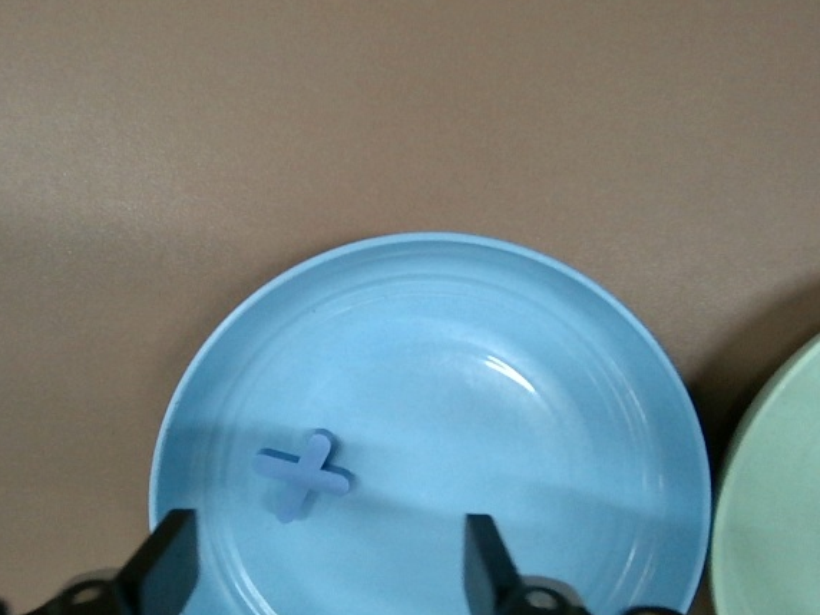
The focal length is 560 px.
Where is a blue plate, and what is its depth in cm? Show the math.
Location: (413, 382)
Opposite edges: (152, 521), (682, 384)
Span in pixels = √((682 - 152)² + (521 - 384)²) = 547 px
Real span ≈ 18.7 cm
Depth = focal length × real span / span in pixels = 560 × 18.7 / 547 = 19.1 cm
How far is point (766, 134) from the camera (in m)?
0.21
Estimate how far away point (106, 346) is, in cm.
21.6
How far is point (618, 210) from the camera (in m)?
0.21
